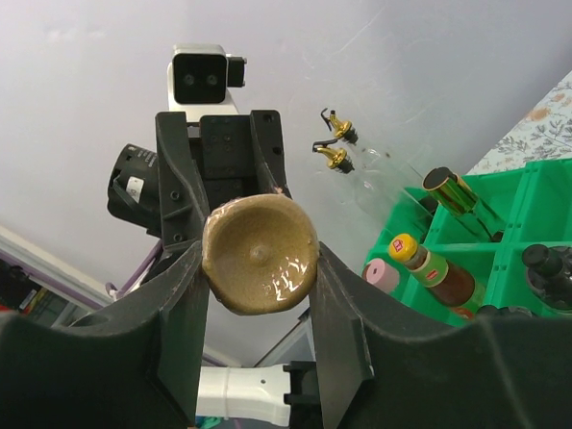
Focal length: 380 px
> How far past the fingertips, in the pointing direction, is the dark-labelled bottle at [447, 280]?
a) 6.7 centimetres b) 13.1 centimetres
b
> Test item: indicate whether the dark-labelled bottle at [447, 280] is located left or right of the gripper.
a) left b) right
b
